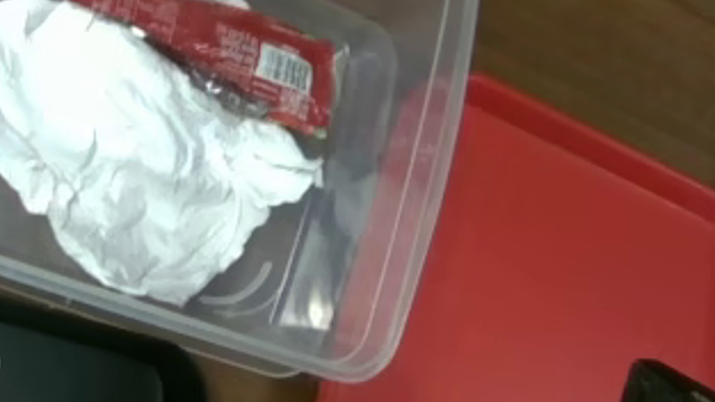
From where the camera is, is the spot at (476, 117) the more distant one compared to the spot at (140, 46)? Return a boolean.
true
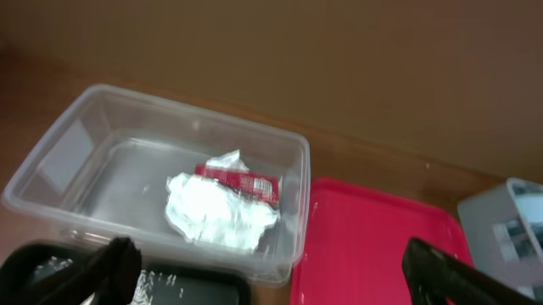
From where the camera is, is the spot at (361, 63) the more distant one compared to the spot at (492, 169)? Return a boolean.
false
